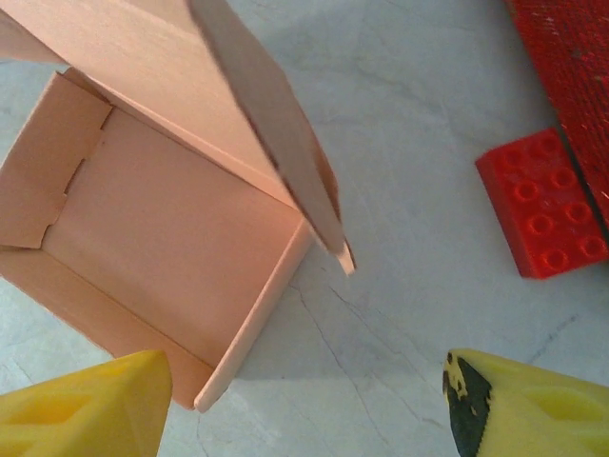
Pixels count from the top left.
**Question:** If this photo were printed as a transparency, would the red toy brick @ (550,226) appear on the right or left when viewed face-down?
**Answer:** left

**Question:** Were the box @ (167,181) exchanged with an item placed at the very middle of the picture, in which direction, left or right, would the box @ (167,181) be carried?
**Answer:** right

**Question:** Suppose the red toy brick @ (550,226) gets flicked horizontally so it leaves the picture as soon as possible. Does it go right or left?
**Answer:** right

